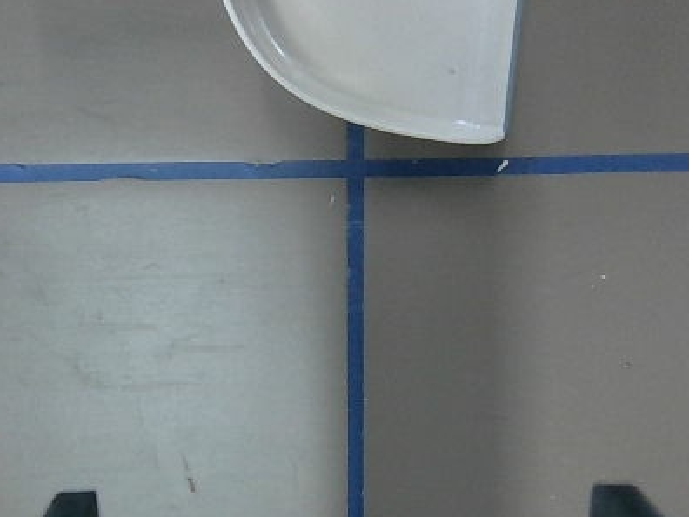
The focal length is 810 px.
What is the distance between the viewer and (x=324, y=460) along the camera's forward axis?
491 millimetres

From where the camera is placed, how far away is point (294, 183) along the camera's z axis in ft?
1.50

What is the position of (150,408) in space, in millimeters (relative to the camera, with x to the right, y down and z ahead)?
(-116, 90, 478)

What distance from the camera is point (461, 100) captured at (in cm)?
45.2

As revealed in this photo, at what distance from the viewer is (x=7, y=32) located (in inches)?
17.07

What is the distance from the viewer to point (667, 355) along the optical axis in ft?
1.61

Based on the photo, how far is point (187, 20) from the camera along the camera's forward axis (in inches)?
17.27

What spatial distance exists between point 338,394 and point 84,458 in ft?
0.53

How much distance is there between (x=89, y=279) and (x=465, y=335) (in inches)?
8.70

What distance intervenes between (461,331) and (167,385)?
0.579ft

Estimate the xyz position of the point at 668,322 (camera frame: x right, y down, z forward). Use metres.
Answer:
(0.188, 0.038, 0.487)

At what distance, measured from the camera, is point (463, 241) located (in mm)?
470

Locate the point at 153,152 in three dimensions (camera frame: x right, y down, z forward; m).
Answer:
(-0.106, -0.059, 0.450)

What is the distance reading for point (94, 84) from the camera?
44.2 cm

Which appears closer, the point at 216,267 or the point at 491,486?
the point at 216,267

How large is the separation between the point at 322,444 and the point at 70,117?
24.0cm

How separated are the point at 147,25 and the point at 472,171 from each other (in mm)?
195

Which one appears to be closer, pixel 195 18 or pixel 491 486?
pixel 195 18

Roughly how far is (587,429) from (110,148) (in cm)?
32.4

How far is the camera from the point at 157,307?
1.532ft
